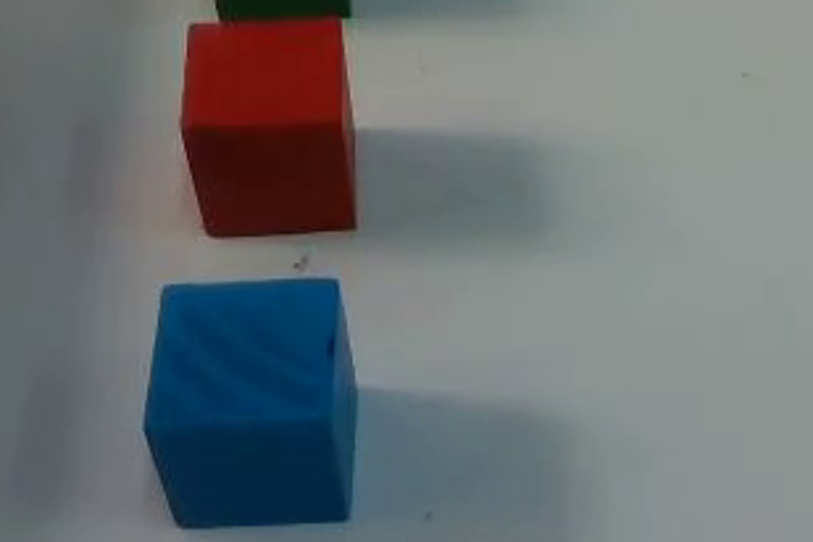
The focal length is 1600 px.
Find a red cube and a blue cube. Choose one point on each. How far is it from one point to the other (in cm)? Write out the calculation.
Red cube: at (264, 103), depth ≈ 49.6 cm
Blue cube: at (253, 374), depth ≈ 42.3 cm
Difference across the image ≈ 8.1 cm
Depth difference = 49.6 - 42.3 = 7.3 cm
Total distance = √(difference across the image² + depth difference²) = √(8.1² + 7.3²) = 10.9 cm
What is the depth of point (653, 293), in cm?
50.8
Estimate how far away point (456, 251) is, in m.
0.522
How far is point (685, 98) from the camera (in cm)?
56.9
